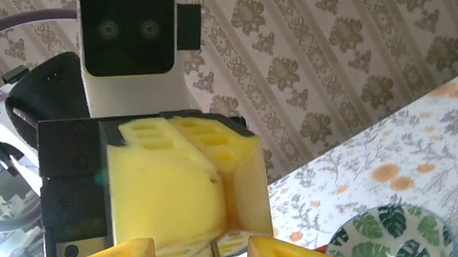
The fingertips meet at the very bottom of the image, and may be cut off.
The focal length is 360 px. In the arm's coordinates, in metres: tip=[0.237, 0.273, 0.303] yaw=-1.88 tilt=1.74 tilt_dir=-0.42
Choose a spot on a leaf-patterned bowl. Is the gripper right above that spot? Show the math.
Leaf-patterned bowl: at (401, 241)
Where the gripper would land: (201, 253)
Gap right in the image ≈ 0.099 m
Gap up in the image ≈ 0.258 m
Image right, in the arm's axes = (cos(yaw), sin(yaw)) = (cos(-1.88), sin(-1.88)) = (-0.304, -0.953)
Image up, in the arm's axes = (-sin(yaw), cos(yaw)) = (0.953, -0.304)
Move = gap right * image right + gap up * image up = 0.099 * (-0.304, -0.953) + 0.258 * (0.953, -0.304) = (0.216, -0.173) m
New position = tip + move = (0.237, 0.273) + (0.216, -0.173) = (0.453, 0.100) m
Length of the move = sqrt(0.216^2 + (-0.173)^2) = 0.277 m
Lined up (within 0.02 m)? 0.277 >= 0.02, so no
